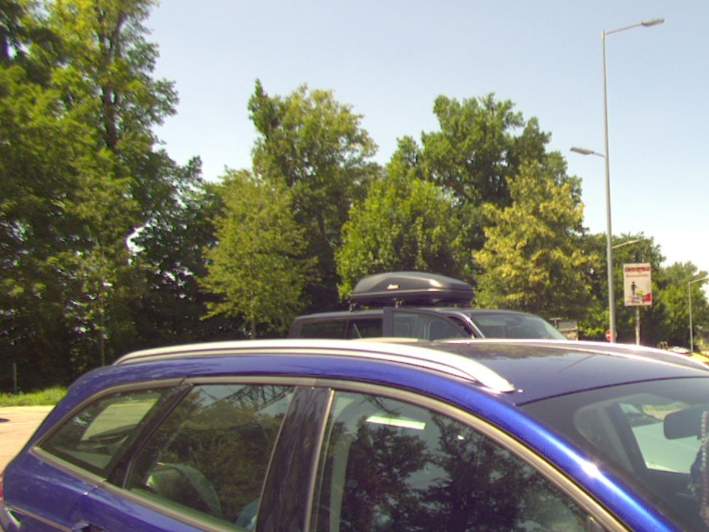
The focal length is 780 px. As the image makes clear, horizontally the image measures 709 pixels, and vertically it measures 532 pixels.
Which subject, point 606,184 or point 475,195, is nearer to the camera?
point 606,184

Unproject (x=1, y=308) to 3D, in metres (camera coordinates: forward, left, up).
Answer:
(32.37, 13.10, -1.67)

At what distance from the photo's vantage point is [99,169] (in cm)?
3415

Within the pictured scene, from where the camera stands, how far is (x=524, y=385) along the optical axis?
2.48 meters

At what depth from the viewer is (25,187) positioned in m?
29.9

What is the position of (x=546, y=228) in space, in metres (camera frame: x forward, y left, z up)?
(23.78, -5.98, 1.15)

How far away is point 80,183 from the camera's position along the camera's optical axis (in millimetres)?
32324

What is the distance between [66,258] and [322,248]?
24.4 meters

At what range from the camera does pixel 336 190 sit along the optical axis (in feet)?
165

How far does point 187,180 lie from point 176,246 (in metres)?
3.65

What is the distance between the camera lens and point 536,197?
985 inches

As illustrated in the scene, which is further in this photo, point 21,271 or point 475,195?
point 475,195

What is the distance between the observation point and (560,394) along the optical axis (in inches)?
93.8

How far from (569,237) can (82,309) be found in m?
18.3

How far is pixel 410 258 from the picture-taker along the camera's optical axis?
3466cm

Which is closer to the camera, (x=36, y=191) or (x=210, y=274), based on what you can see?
(x=36, y=191)

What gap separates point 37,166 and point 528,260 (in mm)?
16878

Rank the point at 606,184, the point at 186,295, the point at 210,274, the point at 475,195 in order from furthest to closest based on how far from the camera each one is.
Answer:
the point at 475,195
the point at 186,295
the point at 210,274
the point at 606,184

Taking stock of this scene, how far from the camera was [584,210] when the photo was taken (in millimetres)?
23649

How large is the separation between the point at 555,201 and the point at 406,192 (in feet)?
47.6

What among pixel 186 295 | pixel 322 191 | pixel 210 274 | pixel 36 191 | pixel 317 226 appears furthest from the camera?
pixel 322 191

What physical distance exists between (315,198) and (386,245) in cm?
1113

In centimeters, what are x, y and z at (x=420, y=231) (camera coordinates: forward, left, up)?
(3526, -305, 149)
